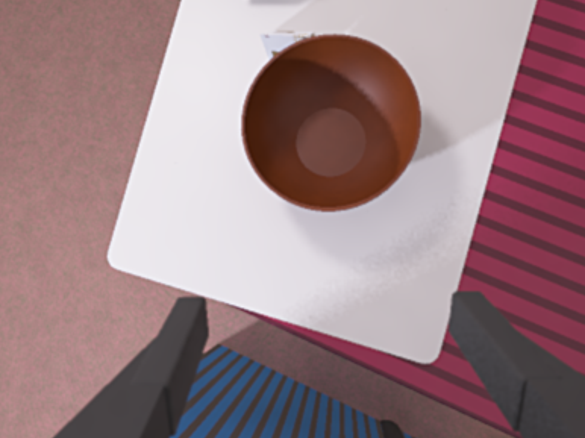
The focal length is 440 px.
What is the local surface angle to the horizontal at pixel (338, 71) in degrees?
Approx. 54°
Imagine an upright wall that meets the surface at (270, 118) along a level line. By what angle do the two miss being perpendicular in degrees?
Approx. 53°
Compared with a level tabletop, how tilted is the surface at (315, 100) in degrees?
Approx. 37°
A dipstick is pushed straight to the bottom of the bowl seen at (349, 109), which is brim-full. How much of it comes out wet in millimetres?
Approx. 75 mm
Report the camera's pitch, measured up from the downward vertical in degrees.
Approx. 8°
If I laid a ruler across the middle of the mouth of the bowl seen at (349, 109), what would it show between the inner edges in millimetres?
Approx. 165 mm
